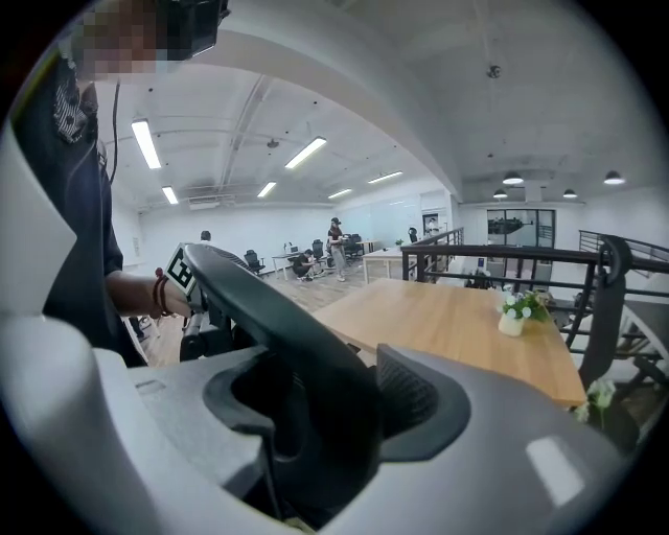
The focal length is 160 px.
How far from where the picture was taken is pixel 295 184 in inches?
225.75

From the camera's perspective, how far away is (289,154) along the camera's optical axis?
3.632 metres

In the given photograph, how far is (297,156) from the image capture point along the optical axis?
2559 millimetres

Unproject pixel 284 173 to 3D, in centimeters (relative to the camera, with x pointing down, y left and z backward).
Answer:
(-314.7, 175.5, -475.8)

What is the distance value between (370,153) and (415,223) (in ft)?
8.841

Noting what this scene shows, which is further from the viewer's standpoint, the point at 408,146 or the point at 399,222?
the point at 399,222

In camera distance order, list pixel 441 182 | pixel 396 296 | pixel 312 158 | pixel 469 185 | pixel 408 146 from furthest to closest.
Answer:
pixel 469 185, pixel 312 158, pixel 441 182, pixel 408 146, pixel 396 296

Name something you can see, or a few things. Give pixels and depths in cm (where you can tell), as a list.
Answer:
- black railing [502,256]
- wood-topped bench [470,329]: 51.3 cm
- small white flower pot [511,313]

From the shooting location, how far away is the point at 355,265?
5.621m

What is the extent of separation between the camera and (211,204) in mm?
4096

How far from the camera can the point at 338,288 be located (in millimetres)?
3486

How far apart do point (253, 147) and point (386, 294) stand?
4.240m

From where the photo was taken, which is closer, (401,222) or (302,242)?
(401,222)

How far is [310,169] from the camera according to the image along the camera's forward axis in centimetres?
477.2

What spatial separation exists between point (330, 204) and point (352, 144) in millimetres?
2950

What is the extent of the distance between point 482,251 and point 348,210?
5630 millimetres

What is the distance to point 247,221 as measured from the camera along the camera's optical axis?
5.256m

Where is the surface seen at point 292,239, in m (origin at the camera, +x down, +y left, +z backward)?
(-1.087, 1.799, -6.197)
